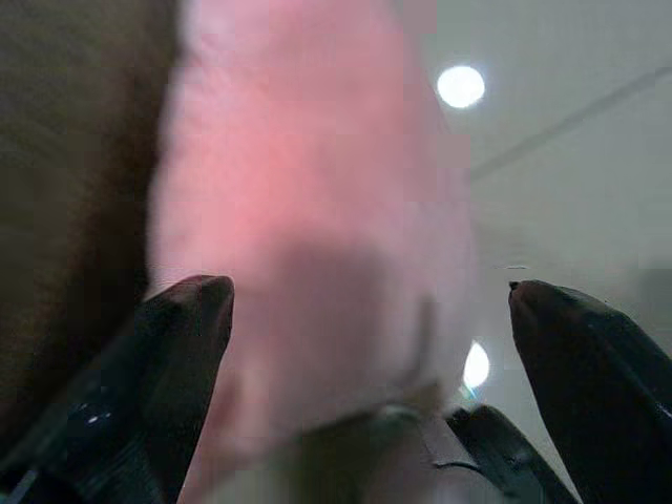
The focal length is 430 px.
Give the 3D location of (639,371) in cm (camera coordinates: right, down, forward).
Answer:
(4.5, 1.8, 6.4)

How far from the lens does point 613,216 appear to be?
48.0cm

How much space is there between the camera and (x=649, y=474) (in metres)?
0.065

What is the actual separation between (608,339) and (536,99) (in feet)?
1.758

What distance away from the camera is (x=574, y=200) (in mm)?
490

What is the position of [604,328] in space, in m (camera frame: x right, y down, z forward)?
(0.046, 0.013, 0.073)

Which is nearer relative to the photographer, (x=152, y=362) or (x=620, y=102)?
(x=152, y=362)

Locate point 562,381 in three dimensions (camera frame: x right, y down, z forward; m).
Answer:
(0.043, 0.025, 0.082)

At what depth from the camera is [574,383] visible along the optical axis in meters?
0.077

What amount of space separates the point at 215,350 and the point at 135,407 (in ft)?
0.117

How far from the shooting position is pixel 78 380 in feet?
0.209

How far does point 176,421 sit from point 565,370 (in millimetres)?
71

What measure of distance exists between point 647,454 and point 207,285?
3.27 inches

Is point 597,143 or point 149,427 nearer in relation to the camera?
point 149,427

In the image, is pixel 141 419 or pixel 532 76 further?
pixel 532 76

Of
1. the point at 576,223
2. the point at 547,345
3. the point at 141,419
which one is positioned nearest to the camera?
the point at 141,419

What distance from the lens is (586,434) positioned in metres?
0.074

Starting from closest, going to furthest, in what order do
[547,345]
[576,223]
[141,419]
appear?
[141,419], [547,345], [576,223]

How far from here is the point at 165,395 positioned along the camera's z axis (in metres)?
0.069

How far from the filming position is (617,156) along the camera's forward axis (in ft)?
1.621

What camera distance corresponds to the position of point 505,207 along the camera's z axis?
1.635 ft
